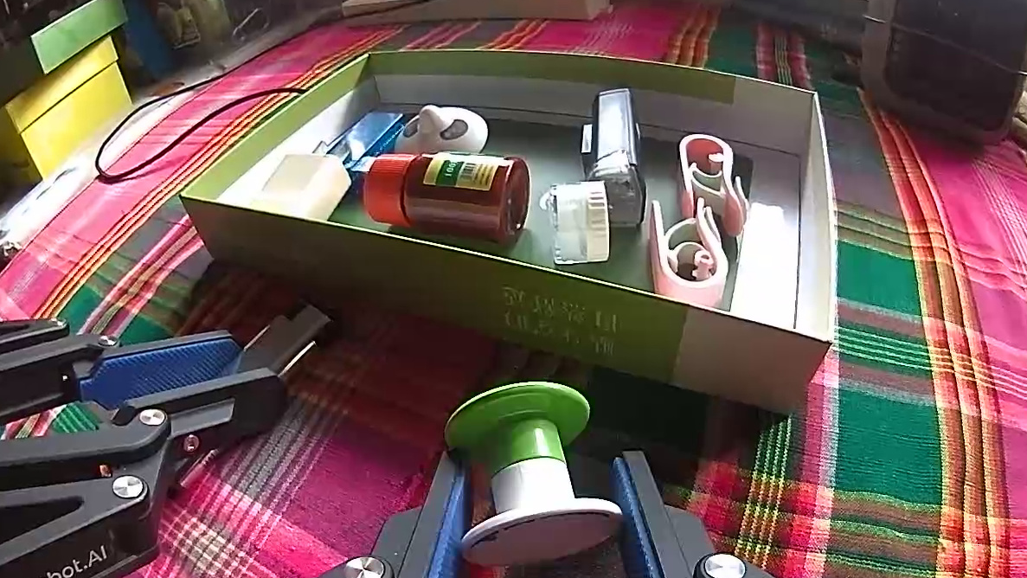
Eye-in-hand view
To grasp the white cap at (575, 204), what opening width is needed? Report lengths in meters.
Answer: That'd be about 0.018 meters.
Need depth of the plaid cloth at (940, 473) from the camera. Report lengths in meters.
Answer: 0.121 meters or so.
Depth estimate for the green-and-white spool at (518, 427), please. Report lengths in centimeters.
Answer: It's 11.3 centimeters away.
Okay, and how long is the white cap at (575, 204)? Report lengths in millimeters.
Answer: Probably 27 millimeters.
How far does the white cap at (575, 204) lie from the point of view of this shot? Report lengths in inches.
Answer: Estimated at 6.7 inches.
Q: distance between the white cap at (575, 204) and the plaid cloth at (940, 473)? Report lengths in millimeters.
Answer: ~145 millimeters
